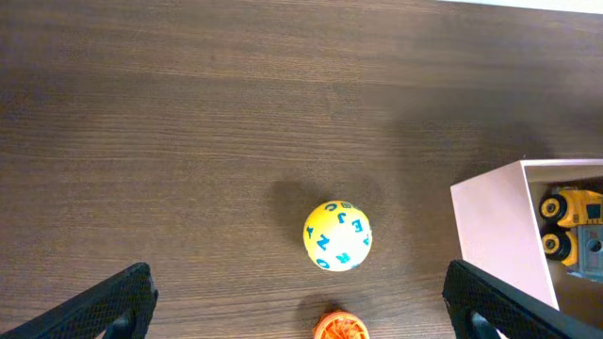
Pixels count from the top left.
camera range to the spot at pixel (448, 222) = 36 cm
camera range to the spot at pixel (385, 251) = 34 cm
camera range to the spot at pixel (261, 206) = 33 cm
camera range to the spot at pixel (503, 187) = 28 cm
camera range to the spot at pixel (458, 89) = 41 cm
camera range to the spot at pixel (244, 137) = 35 cm
